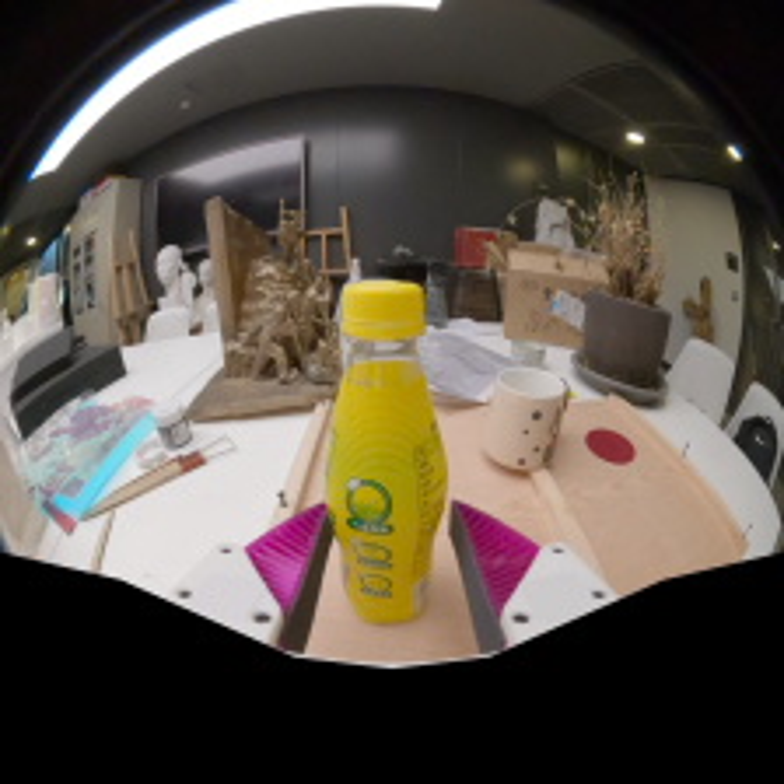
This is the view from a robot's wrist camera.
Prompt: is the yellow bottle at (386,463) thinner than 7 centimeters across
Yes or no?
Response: yes

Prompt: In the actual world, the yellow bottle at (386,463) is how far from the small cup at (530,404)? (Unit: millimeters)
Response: approximately 223 millimeters

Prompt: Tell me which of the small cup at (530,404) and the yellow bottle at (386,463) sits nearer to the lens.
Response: the yellow bottle

